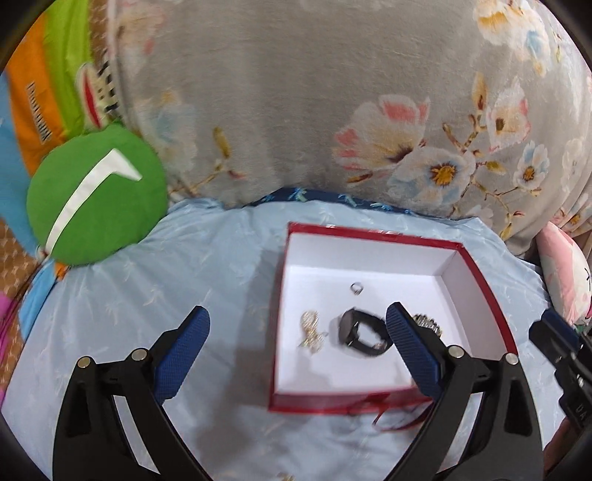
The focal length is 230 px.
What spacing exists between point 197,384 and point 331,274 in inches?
10.79

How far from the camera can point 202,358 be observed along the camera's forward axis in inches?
9.70

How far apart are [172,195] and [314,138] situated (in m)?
0.367

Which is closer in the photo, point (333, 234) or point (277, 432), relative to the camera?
point (277, 432)

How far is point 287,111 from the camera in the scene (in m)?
0.356

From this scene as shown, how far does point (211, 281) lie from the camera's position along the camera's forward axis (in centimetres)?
34.7

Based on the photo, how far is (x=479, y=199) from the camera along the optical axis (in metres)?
0.452

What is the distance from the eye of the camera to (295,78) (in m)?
0.308

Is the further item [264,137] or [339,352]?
[264,137]

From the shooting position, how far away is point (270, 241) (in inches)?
16.64

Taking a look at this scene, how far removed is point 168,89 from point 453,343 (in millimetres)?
683

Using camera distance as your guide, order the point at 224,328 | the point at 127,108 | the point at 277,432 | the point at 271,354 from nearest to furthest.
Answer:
1. the point at 277,432
2. the point at 271,354
3. the point at 224,328
4. the point at 127,108

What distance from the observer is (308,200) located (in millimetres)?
456

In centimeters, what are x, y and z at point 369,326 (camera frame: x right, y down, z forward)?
(10.7, 12.5, 30.4)

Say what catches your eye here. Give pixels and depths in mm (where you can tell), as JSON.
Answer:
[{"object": "black watch", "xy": [361, 333]}, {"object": "grey floral blanket", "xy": [296, 93], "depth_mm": 328}, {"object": "light blue bedsheet", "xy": [185, 266], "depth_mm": 360}, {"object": "green cushion", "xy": [96, 196]}, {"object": "pale gold chain", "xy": [312, 329]}, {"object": "red box", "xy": [481, 283], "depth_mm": 281}]

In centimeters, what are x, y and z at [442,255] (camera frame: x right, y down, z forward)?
(27.5, 2.9, 36.5)

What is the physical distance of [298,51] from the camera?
0.270m

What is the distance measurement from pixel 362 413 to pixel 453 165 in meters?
0.496
